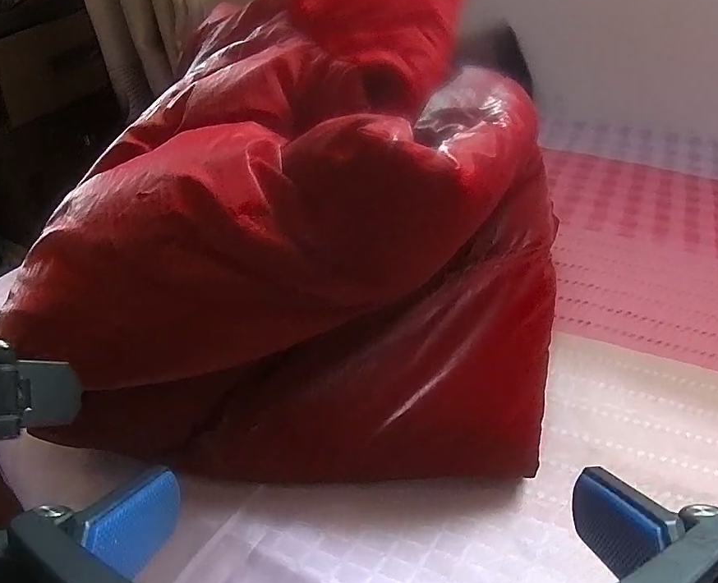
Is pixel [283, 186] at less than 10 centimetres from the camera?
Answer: no
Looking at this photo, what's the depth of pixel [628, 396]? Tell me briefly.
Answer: The camera sees pixel [628, 396] at a depth of 29.9 centimetres.
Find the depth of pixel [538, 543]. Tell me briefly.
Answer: The z-distance from the camera to pixel [538, 543] is 23.6 centimetres.
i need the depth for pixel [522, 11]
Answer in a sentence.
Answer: From the look of it, pixel [522, 11] is 65.5 centimetres from the camera.
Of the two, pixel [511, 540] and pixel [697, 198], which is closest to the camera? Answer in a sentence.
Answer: Of pixel [511, 540] and pixel [697, 198], the lower depth value goes to pixel [511, 540].
